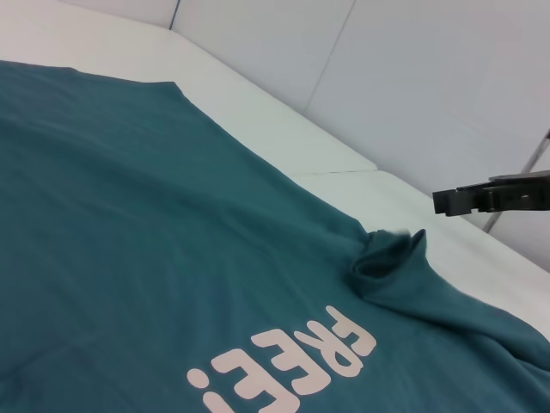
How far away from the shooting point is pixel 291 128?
0.866 metres

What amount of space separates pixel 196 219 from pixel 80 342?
18.5cm

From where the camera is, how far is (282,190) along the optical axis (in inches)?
23.22

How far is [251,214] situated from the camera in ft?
1.613

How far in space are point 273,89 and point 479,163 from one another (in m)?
0.407

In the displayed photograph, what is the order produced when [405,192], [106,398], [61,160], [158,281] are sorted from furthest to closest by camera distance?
1. [405,192]
2. [61,160]
3. [158,281]
4. [106,398]

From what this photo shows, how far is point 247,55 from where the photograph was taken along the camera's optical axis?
103.9 cm

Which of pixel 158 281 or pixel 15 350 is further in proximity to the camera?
pixel 158 281

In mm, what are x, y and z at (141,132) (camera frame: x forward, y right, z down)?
(575, -140, -85)

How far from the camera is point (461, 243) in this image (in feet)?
2.334

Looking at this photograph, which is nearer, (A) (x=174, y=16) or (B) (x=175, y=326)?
(B) (x=175, y=326)

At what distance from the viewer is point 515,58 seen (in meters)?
0.764

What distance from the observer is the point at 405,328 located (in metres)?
0.444

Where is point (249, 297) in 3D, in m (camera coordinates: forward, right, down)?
(0.387, -0.015, 0.064)

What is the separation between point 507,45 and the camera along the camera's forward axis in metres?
0.768

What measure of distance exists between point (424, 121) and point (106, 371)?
70.4 centimetres

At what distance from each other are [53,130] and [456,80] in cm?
60.0

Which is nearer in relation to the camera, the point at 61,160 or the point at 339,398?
the point at 339,398

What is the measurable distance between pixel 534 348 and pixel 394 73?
1.764ft

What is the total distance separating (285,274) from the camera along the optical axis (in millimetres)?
437

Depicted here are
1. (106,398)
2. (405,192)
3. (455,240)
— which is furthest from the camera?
(405,192)

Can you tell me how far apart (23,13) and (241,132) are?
381mm

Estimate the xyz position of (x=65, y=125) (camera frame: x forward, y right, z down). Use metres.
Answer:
(0.514, -0.198, -0.083)
